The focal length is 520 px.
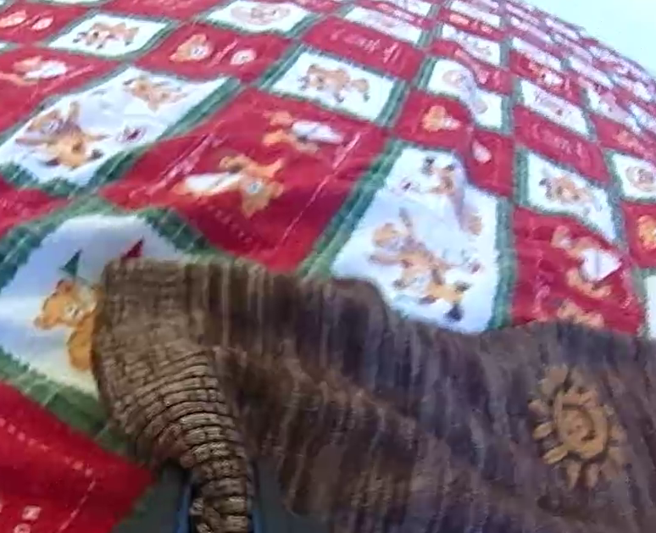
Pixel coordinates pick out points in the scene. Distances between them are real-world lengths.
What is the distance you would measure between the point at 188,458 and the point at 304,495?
36mm

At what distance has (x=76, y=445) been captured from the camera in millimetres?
124

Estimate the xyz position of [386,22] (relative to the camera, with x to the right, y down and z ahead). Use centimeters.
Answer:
(7.2, -25.6, 50.3)

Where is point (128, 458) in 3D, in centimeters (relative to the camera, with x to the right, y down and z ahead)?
(-5.3, 5.2, 12.6)

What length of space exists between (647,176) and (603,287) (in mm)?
224

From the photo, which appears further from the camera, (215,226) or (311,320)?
(215,226)

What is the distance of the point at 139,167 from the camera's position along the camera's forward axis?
0.22 m

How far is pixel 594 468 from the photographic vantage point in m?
0.17

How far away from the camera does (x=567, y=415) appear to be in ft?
0.62

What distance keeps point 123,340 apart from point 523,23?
893 mm

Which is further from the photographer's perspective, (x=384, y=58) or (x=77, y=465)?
(x=384, y=58)

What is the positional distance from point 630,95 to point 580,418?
28.17 inches

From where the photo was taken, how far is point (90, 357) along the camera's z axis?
0.14 meters

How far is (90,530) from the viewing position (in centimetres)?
10.9

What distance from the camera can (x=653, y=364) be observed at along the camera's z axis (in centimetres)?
22.6

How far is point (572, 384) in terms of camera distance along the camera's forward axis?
0.20 m

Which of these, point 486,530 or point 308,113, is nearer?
point 486,530

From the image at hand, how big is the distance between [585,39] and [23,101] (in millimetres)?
1117

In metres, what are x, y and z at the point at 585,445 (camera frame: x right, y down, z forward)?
(0.107, 0.066, 0.182)

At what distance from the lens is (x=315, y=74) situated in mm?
365

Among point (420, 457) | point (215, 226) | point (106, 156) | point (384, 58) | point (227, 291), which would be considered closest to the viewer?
point (420, 457)

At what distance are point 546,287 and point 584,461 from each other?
104 mm

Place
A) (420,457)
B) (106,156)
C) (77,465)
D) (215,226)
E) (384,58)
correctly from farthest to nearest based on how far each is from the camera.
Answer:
(384,58), (106,156), (215,226), (420,457), (77,465)
